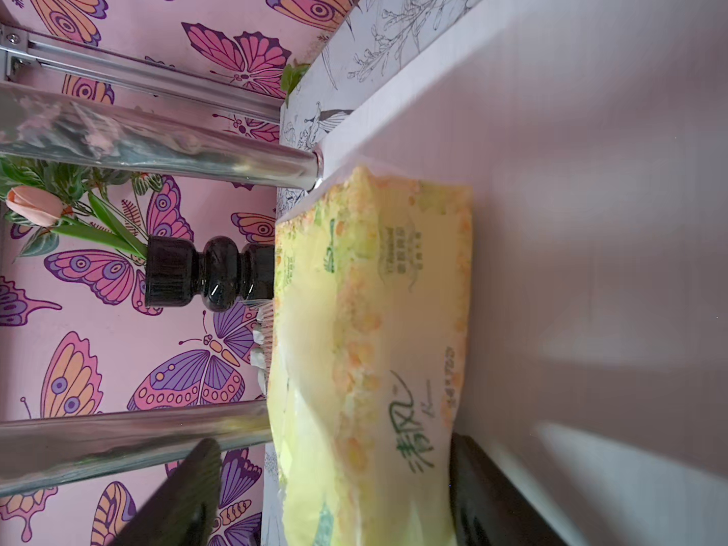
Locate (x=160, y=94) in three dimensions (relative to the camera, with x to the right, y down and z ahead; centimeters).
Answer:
(-33.4, -27.2, 52.5)

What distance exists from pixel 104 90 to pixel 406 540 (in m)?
0.667

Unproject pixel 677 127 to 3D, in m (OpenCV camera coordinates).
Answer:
(0.062, -0.027, 0.074)

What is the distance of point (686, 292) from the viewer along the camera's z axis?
2.85 inches

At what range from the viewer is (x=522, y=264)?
10.1 cm

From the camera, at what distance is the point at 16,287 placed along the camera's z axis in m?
0.446

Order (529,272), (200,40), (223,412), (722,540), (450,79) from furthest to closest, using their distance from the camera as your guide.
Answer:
(200,40) → (223,412) → (450,79) → (529,272) → (722,540)

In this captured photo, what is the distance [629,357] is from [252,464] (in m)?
0.683

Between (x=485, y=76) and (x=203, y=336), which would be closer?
(x=485, y=76)

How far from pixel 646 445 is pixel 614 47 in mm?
82

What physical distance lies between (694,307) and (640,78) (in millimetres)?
46

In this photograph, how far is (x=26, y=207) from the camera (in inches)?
12.15

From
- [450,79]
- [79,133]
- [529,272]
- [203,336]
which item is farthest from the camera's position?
[203,336]

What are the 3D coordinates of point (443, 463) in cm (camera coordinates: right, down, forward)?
(2.0, 4.5, 9.0)

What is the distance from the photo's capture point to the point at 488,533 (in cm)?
7.7

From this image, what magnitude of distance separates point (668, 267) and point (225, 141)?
211 millimetres

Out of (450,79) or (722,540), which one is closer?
(722,540)

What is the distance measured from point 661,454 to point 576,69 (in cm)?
8.3

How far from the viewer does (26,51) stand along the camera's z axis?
42.1cm

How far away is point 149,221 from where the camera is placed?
52.8 centimetres

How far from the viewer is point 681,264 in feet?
0.239

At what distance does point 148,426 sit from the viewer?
0.632ft

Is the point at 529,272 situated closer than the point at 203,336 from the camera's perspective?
Yes
